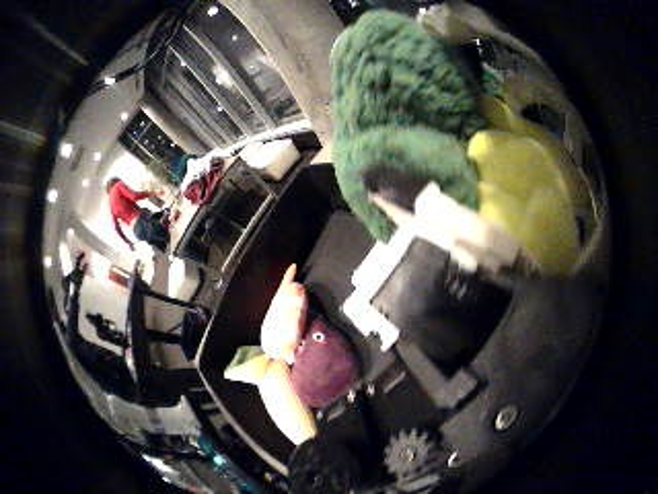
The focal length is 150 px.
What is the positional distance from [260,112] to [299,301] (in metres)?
3.11

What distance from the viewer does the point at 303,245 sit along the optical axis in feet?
1.02

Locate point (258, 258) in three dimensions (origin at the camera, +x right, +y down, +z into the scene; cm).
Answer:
(-10.9, 2.3, 23.6)

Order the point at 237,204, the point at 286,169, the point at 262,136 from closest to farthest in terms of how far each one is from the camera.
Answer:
the point at 286,169, the point at 237,204, the point at 262,136

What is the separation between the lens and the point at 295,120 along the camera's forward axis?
6.702 feet

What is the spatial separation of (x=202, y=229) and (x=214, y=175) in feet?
5.33

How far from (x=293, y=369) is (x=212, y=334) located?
0.452ft

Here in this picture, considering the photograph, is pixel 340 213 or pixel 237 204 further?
pixel 237 204

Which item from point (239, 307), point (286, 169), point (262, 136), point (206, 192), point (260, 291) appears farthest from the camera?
point (262, 136)

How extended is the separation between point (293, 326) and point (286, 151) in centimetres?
186.2

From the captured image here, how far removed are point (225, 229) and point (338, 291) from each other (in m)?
2.10

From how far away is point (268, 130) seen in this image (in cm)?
233.8

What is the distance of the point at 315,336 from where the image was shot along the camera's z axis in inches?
7.46

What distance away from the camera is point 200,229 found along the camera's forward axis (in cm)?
212.3

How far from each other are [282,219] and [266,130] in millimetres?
3215

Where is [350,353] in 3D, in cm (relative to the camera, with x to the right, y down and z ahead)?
(3.2, 14.3, 17.7)

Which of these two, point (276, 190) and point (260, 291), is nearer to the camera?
point (260, 291)

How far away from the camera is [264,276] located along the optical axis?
0.829 ft

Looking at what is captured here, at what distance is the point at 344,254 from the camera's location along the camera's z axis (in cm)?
30.0

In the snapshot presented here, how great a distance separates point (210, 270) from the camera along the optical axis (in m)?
1.14

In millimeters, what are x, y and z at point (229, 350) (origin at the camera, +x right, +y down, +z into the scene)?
(-174, 193, 214)

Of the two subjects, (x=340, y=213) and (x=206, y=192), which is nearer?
(x=340, y=213)

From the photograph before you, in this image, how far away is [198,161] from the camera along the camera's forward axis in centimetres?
94.8
